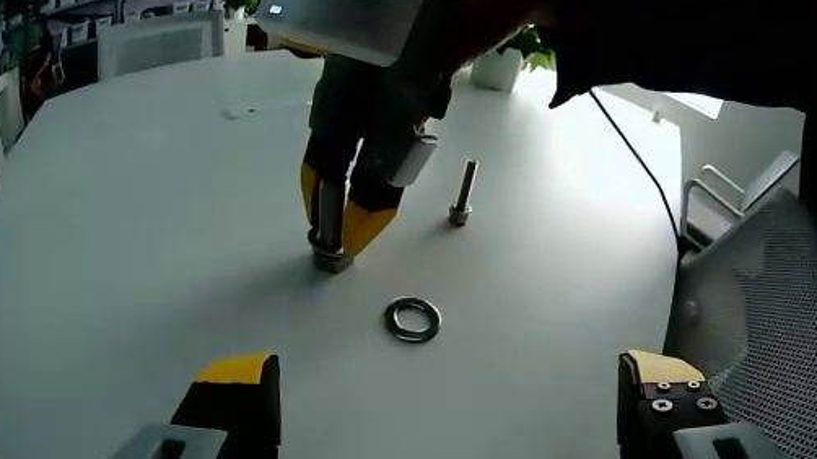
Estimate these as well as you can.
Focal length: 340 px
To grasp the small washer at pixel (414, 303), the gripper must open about 35 millimetres.
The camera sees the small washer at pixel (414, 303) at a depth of 223 millimetres.
